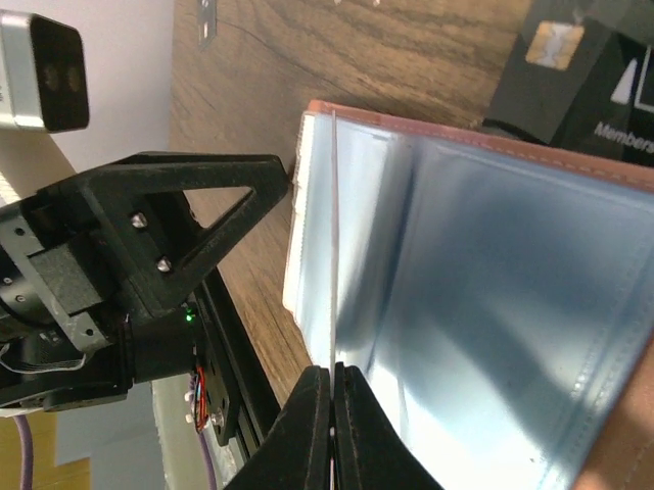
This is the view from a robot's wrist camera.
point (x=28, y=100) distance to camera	14.8 cm.
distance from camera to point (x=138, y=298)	16.9 cm.
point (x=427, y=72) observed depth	12.2 cm.
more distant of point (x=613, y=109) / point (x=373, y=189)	Point (x=373, y=189).
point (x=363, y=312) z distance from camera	13.7 cm.
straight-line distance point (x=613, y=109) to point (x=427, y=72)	5.7 cm.
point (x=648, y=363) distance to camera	7.1 cm.
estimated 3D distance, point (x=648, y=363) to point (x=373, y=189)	7.8 cm.
